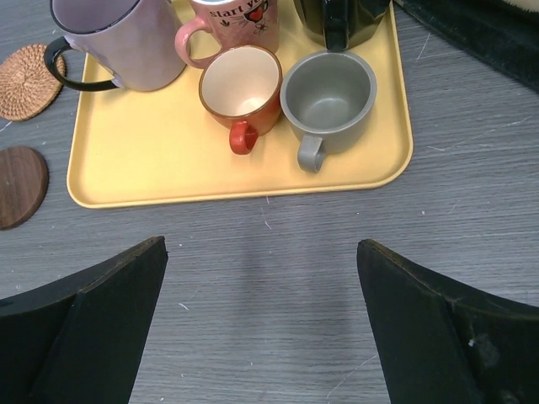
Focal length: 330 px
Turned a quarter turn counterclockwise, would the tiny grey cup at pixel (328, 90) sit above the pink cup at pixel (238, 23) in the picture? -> Yes.
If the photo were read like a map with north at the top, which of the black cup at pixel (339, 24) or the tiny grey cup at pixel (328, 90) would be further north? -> The black cup.
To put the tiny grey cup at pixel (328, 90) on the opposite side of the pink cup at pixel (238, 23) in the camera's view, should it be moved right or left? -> Left.
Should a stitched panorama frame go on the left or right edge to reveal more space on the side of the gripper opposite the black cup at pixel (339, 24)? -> Left.
